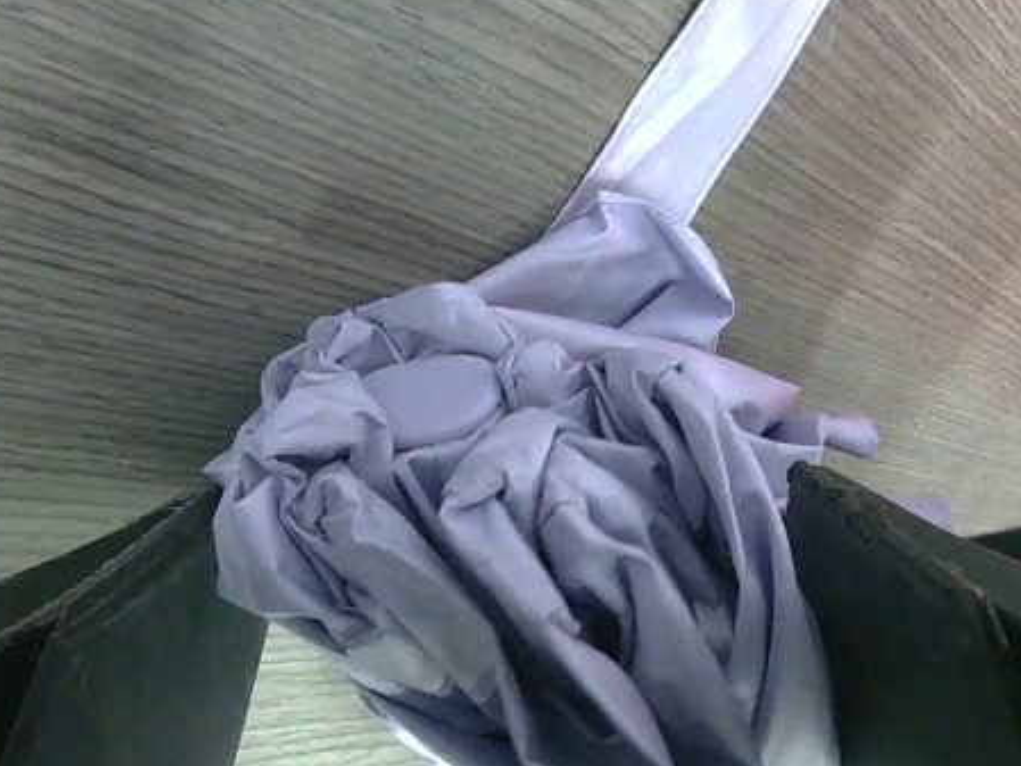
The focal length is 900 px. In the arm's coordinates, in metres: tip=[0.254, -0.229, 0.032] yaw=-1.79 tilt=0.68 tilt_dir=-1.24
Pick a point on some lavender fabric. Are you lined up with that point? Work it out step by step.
Lavender fabric: at (508, 483)
Going straight down, the gripper lands at: (532, 484)
Offset right in the picture: about -0.018 m
Offset up in the picture: about 0.023 m
Picture right, in the arm's axes = (cos(yaw), sin(yaw)) = (cos(-1.79), sin(-1.79)) = (-0.217, -0.976)
Picture up, in the arm's axes = (-sin(yaw), cos(yaw)) = (0.976, -0.217)
Move = offset right * picture right + offset up * picture up = -0.018 * (-0.217, -0.976) + 0.023 * (0.976, -0.217) = (0.026, 0.013) m
Goal = tip + move = (0.254, -0.229) + (0.026, 0.013) = (0.280, -0.216) m
Length of the move = sqrt(0.026^2 + 0.013^2) = 0.029 m
Lined up (within 0.02 m)? 0.029 >= 0.02, so no
